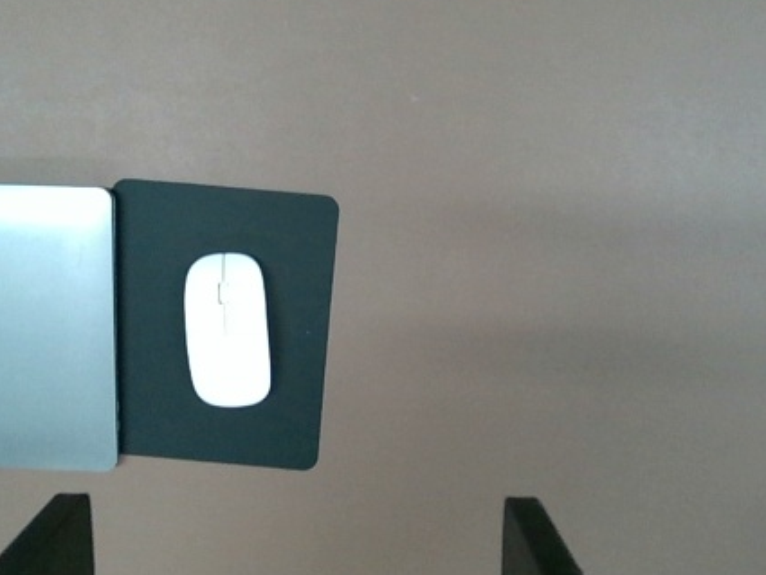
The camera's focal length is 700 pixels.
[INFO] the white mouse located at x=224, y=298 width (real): 5.9 cm
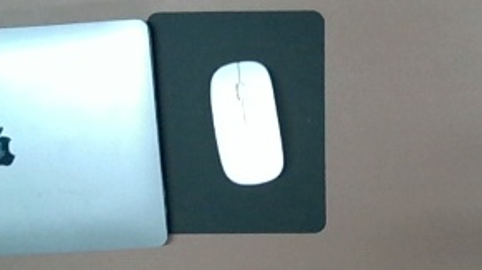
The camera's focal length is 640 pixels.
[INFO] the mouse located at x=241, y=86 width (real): 5.9 cm
